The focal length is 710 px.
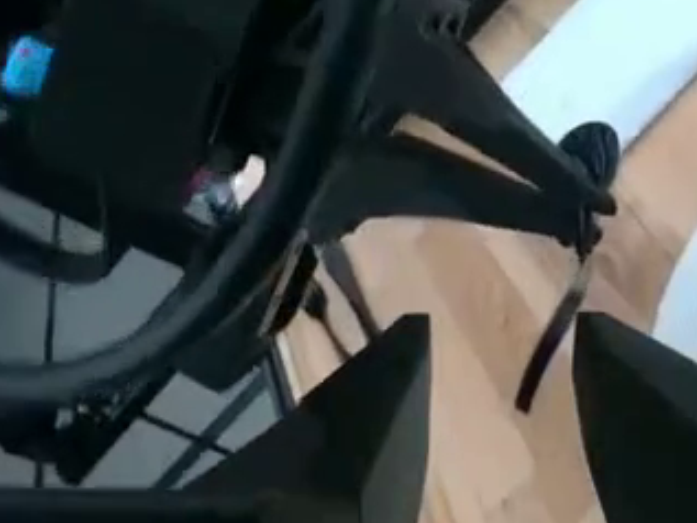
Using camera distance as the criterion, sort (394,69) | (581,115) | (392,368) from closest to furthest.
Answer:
(392,368)
(394,69)
(581,115)

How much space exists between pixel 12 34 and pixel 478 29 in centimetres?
41.3

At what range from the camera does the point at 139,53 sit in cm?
15.0

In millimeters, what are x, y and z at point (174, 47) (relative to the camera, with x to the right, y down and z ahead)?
(-35, -44, 149)

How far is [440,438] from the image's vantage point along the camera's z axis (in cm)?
41.4

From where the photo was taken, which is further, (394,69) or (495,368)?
(495,368)

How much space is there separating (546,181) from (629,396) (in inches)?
4.64

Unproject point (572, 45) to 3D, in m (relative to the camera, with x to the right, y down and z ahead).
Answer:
(0.148, -0.143, 0.447)

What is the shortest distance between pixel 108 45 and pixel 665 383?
0.12 meters

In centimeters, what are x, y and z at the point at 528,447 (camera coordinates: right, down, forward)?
(9.5, 9.7, 36.8)

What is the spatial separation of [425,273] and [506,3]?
0.22 metres

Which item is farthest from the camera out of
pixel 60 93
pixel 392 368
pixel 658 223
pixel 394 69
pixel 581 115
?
pixel 581 115

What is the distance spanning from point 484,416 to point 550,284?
8.3cm

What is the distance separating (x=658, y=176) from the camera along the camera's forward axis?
368mm

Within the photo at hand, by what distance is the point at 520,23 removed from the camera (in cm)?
50.5

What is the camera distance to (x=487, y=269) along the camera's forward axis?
43.7cm

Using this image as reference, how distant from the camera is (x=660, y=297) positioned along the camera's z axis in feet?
1.12

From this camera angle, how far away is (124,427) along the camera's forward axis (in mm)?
701

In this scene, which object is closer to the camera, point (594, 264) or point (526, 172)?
point (526, 172)

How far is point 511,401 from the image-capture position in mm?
387

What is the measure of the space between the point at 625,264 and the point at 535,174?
0.20 meters

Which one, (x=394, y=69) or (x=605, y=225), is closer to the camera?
(x=394, y=69)

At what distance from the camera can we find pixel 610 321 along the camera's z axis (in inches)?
3.86
